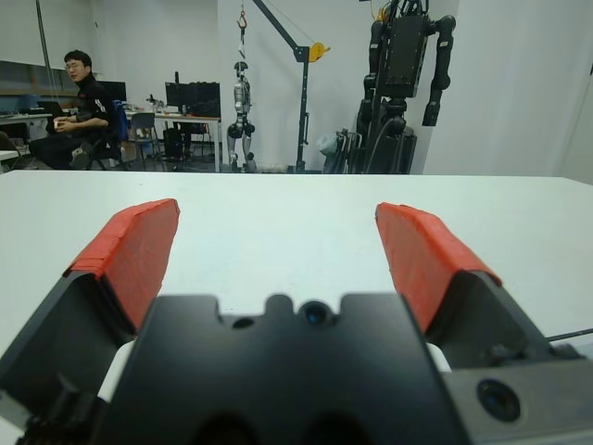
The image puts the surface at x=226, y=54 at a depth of 2.38 m.
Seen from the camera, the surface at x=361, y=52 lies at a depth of 2.40 m.
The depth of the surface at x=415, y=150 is 2.06 m.
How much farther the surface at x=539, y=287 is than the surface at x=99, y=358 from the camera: 0.19 m.
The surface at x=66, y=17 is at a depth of 3.53 m.
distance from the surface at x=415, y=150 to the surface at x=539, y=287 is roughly 2.05 m
